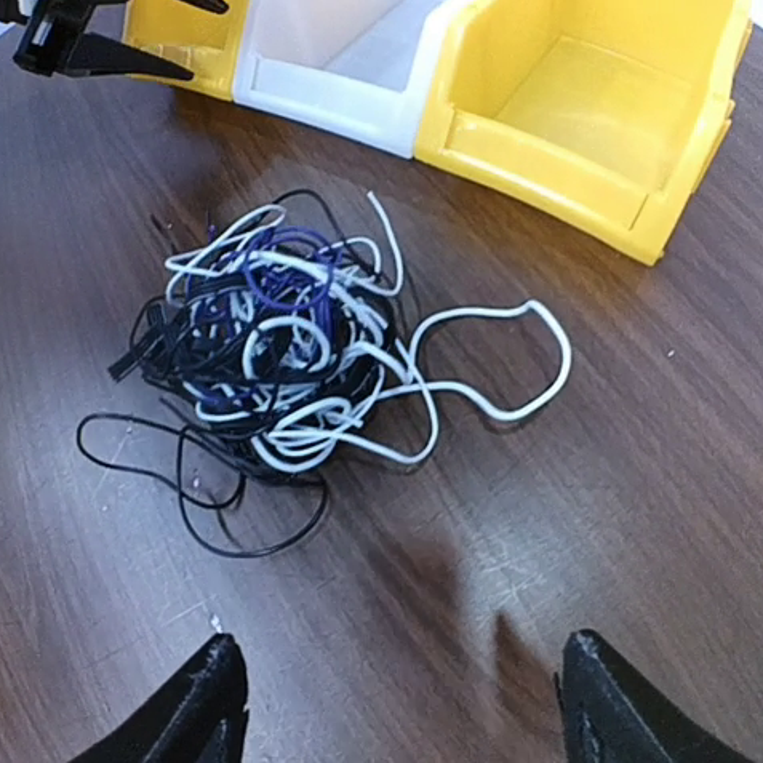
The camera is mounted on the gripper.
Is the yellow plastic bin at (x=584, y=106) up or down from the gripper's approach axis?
up
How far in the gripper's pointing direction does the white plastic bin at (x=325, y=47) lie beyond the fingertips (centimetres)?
roughly 29.4 centimetres
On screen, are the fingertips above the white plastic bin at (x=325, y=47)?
no
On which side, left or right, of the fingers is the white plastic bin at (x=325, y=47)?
left
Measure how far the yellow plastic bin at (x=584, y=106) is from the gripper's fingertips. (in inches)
roughly 11.6 inches
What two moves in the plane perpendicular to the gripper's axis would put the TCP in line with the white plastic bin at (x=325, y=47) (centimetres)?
left: 4.7 centimetres / up: 15.7 centimetres
